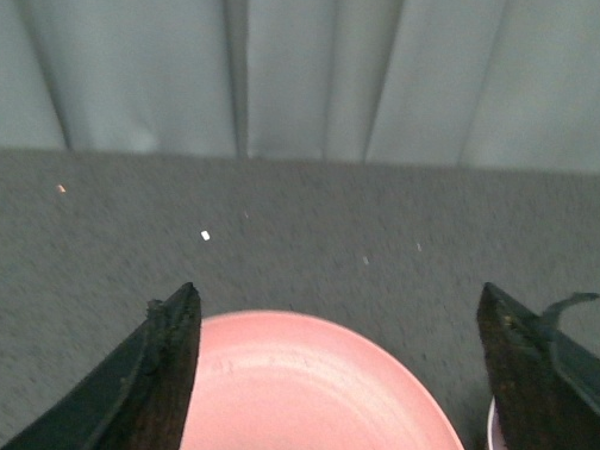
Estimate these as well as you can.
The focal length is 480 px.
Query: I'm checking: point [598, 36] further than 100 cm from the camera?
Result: No.
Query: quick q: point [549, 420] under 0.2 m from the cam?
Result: Yes.
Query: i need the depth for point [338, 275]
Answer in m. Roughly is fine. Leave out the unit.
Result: 0.40
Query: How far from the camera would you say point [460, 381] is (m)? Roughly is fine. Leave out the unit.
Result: 0.33
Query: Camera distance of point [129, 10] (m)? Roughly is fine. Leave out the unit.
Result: 0.41
